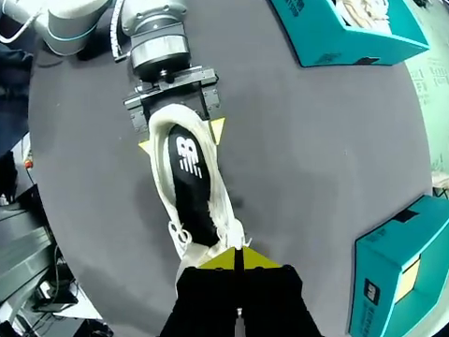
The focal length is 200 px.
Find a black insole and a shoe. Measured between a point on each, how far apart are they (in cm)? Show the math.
Black insole: pixel (188, 162), depth ≈ 26.7 cm
Shoe: pixel (204, 227), depth ≈ 27.6 cm
Gap in the image plane ≈ 9.6 cm
Depth gap = 27.6 - 26.7 = 0.9 cm
Distance = √(gap in the image plane² + depth gap²) = √(9.6² + 0.9²) = 9.6 cm
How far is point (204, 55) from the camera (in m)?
0.293
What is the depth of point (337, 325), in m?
0.380
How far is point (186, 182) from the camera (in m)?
0.271
